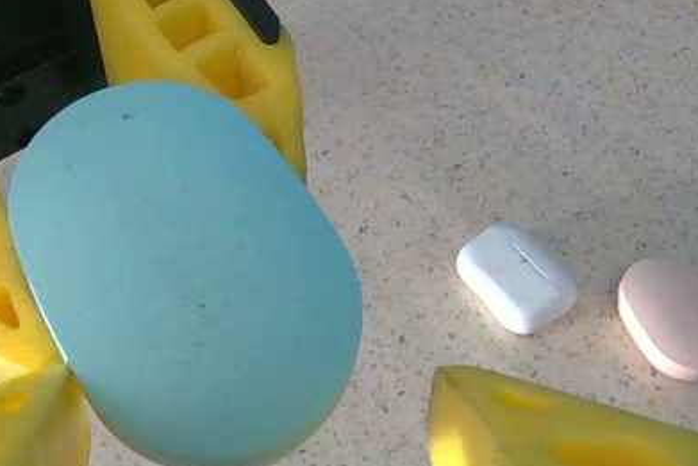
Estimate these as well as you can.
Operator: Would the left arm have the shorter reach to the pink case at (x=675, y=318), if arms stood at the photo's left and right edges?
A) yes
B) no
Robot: B)
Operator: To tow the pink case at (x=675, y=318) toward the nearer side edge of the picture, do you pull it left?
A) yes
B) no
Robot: B)
